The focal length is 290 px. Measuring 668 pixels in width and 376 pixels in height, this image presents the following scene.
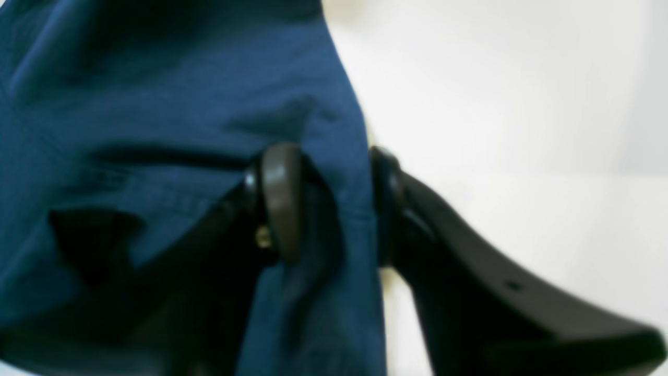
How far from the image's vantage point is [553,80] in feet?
0.377

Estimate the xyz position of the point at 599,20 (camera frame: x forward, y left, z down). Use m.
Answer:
(0.116, -0.110, -0.070)

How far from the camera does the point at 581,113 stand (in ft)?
0.375

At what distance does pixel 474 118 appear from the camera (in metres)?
0.115

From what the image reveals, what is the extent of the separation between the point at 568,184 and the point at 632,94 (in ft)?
0.153

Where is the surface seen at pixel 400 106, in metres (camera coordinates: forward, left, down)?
(0.115, -0.026, -0.033)

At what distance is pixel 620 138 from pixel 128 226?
0.651ft

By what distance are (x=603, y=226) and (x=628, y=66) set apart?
0.066m

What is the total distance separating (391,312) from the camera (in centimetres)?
10.3

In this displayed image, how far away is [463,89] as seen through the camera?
11.5 cm

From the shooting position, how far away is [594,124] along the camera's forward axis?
0.375 feet

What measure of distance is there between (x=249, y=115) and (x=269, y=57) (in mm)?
25

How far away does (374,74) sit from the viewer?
0.116 m

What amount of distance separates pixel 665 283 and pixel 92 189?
23.1cm

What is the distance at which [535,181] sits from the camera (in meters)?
0.114

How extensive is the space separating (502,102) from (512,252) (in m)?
0.060

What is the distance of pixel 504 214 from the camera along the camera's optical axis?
11.3cm

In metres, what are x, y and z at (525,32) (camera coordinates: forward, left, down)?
(0.116, -0.078, -0.064)
